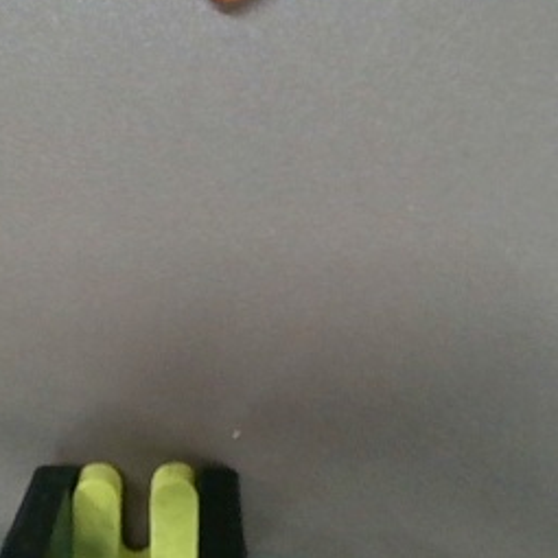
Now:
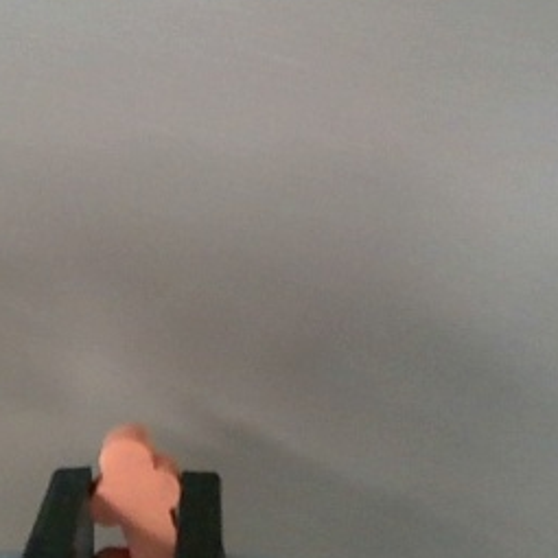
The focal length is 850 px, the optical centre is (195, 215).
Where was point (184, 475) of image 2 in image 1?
on the gripper
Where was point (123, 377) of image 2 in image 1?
out of view
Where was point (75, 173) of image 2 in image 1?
out of view
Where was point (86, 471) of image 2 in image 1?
on the gripper
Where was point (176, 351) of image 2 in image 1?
out of view
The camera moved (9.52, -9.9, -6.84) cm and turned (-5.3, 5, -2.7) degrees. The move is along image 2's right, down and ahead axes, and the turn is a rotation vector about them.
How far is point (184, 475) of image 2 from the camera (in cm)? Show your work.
In image 1: it moves with the camera, so can't triangulate
Depth ≈ 15.3 cm
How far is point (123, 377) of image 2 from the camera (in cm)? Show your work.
In image 1: out of view, so can't triangulate
Depth ≈ 21.2 cm
